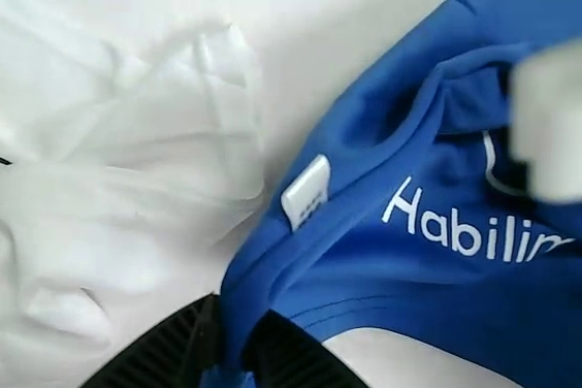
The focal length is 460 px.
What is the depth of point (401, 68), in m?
0.186
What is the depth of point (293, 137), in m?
0.228
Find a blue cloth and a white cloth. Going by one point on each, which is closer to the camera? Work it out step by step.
Blue cloth: pixel (429, 248), depth: about 20.4 cm
White cloth: pixel (135, 168), depth: about 22.7 cm
Compare the depths: 20.4 < 22.7
Answer: blue cloth
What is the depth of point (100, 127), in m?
0.223
